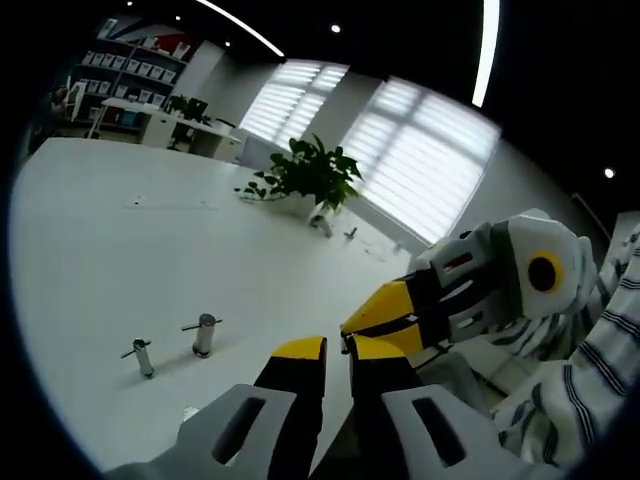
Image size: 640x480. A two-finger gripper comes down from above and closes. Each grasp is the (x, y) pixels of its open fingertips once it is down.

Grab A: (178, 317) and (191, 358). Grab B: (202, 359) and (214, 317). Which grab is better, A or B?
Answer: B

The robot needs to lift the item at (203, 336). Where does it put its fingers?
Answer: [[198, 316], [213, 355]]

